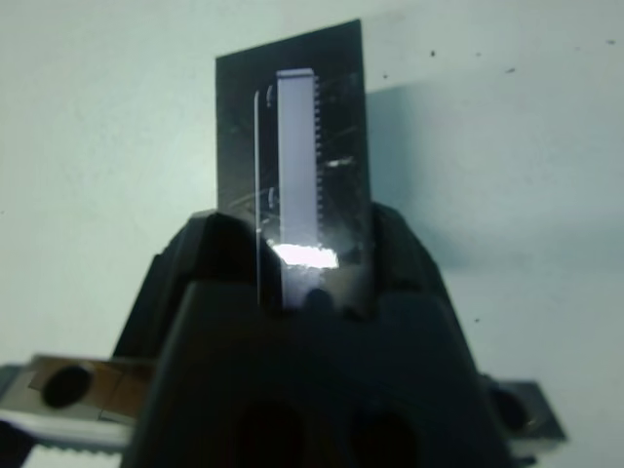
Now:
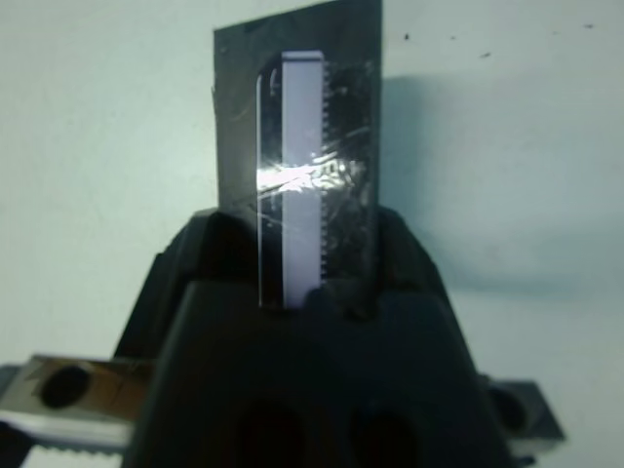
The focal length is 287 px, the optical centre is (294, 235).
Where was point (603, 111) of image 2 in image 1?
[617, 132]
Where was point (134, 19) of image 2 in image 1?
[172, 50]
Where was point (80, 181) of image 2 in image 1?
[123, 199]
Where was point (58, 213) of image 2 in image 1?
[102, 227]
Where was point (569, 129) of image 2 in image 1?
[586, 149]
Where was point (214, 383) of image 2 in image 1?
on the gripper
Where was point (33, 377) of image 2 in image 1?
on the gripper
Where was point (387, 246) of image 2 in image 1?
on the gripper
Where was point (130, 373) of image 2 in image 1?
on the gripper
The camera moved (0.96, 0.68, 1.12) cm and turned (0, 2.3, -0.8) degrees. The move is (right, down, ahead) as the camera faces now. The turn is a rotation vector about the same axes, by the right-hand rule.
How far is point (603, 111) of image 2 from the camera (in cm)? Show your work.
Match in image 1: (617, 132)
Lens distortion: too large to triangulate
Depth ≈ 9.9 cm
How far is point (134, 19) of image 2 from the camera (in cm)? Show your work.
Match in image 1: (172, 50)
Lens distortion: small
With the camera's turn undone = (172, 50) rotated by (0, -2.3, 0.8) degrees = (161, 45)
Disparity in x = 161 - 134 = 27 px
Pixels from centre = 161 - 294 = -133 px
Depth = (focal length × move right - pixels from centre × move ahead) / disparity = (287 × 0.96 - (-133) × 1.12) / 27 = (275.52 - (-148.96)) / 27 = 424.48 / 27 = 15.7 cm
